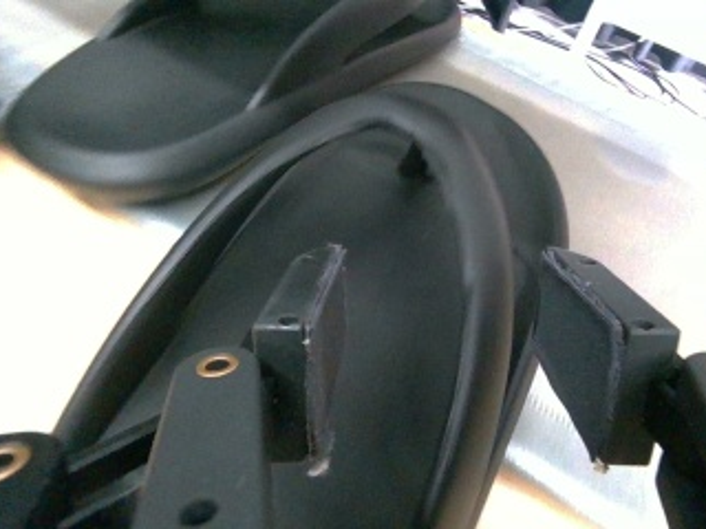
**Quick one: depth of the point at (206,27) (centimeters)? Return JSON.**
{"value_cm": 23.7}

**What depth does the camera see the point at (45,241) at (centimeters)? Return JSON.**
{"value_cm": 19.4}

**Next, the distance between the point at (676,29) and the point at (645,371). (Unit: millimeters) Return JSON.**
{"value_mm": 1634}

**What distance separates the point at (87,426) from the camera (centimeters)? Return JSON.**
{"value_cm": 13.7}

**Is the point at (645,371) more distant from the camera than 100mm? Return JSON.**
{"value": false}

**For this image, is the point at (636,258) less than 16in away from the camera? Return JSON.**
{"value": true}

